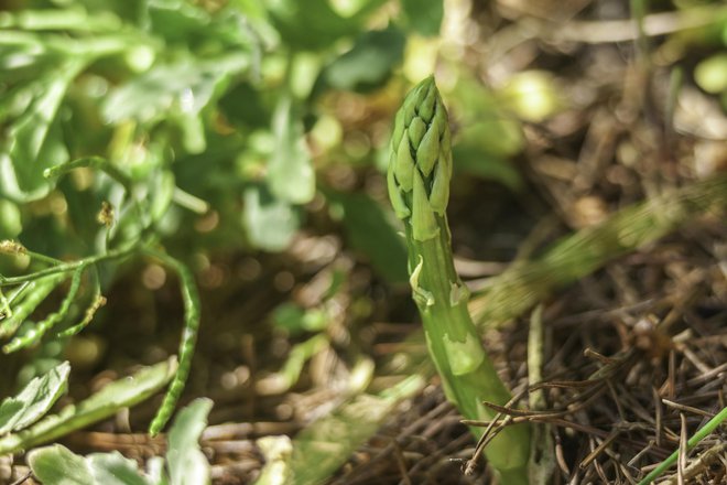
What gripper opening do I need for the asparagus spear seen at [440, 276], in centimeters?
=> 1.2 cm
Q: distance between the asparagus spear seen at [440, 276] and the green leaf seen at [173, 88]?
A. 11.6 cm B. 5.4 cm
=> A
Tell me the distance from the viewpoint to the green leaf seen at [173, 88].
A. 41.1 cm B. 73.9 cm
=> A
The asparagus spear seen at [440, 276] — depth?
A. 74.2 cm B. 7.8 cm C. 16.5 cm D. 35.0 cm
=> D
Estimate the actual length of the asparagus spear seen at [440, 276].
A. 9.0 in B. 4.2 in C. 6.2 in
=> B
